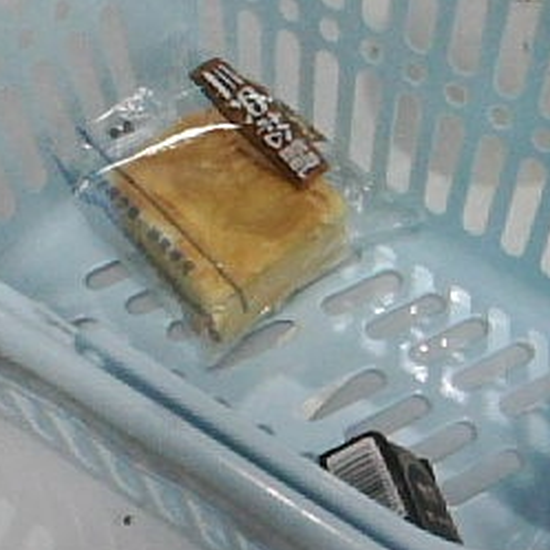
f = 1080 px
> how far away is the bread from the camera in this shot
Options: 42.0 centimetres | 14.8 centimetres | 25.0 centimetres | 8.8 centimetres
42.0 centimetres
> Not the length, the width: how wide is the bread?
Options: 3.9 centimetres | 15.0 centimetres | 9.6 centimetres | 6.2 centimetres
6.2 centimetres
